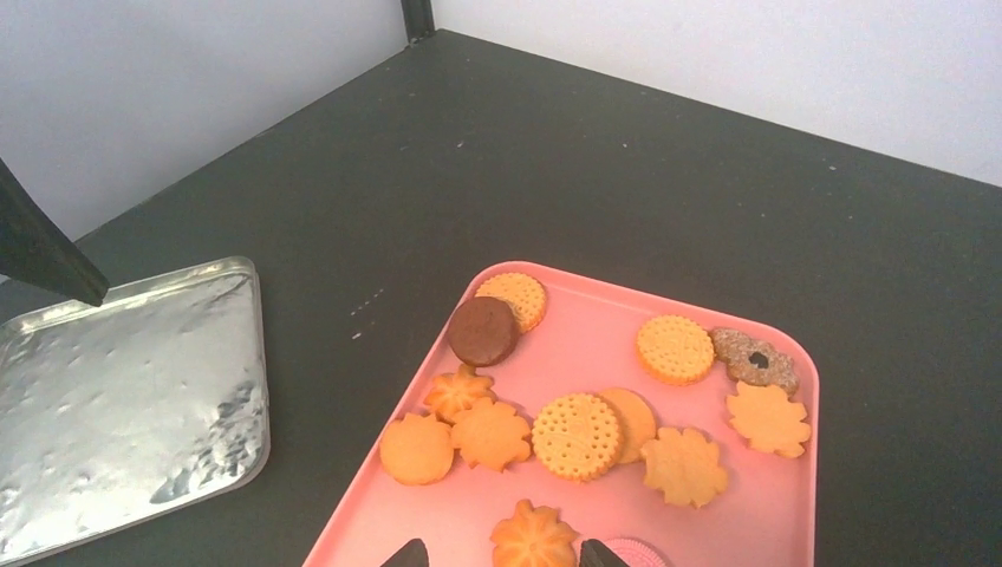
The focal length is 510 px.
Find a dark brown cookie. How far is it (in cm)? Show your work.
Location: (481, 333)
Endpoints: (452, 347), (514, 315)
Size in pixels = √((514 − 452)² + (347 − 315)²) = 70 px
Actual size ≈ 4.3 cm
Distance = focal length × actual size ÷ size in pixels = 510 × 4.3 ÷ 70 = 31.3 cm
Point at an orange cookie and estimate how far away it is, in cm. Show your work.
Location: (672, 339)
Endpoints: (637, 350), (713, 350)
Size in pixels = 713 − 637 = 76 px
Actual size ≈ 4.5 cm
Distance = focal length × actual size ÷ size in pixels = 510 × 4.5 ÷ 76 = 30.2 cm
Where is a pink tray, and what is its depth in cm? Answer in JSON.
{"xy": [749, 530], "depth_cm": 25.0}
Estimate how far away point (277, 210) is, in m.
0.445
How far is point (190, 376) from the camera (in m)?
0.331
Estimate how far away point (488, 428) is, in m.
0.281
